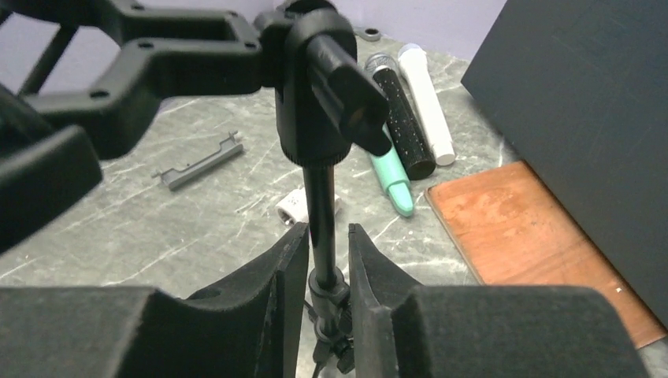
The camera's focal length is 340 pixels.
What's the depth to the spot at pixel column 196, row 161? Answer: 44.7 centimeters
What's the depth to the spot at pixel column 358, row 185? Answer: 42.2 centimeters
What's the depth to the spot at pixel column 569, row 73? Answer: 36.1 centimeters
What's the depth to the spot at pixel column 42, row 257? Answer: 36.0 centimeters
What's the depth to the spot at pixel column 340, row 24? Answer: 8.7 centimeters
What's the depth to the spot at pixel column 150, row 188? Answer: 41.8 centimeters
